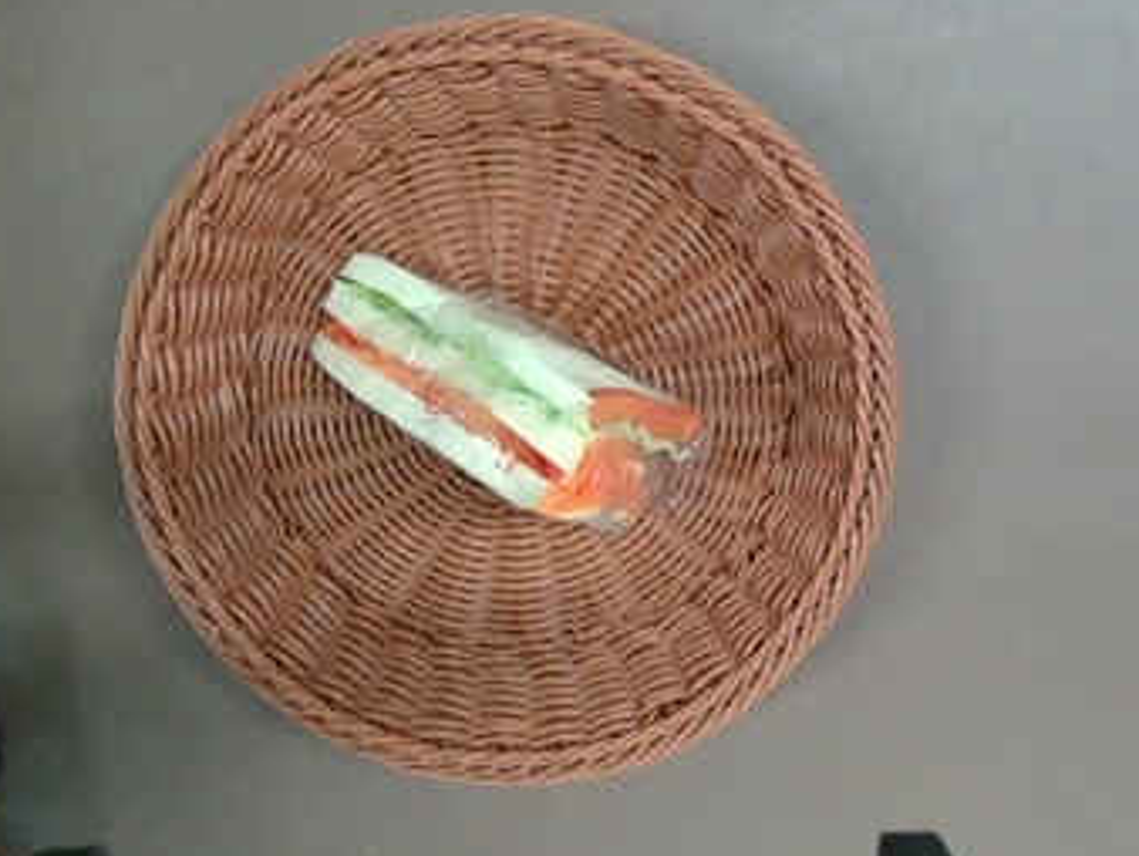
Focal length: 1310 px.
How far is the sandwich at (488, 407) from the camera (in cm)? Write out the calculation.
Real span ≈ 5.6 cm
Opposite edges: (456, 466), (535, 325)
Apparent span = √((535 − 456)² + (466 − 325)²) = 162 px
Distance from the camera = focal length × real span / apparent span = 1310 × 5.6 / 162 = 45.3 cm
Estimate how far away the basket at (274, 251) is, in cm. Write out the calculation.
Real span ≈ 29.2 cm
Opposite edges: (116, 399), (898, 399)
Apparent span = 898 − 116 = 782 px
Distance from the camera = focal length × real span / apparent span = 1310 × 29.2 / 782 = 48.9 cm
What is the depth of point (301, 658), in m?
0.52
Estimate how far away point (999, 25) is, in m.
0.53
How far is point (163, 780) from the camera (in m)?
0.57
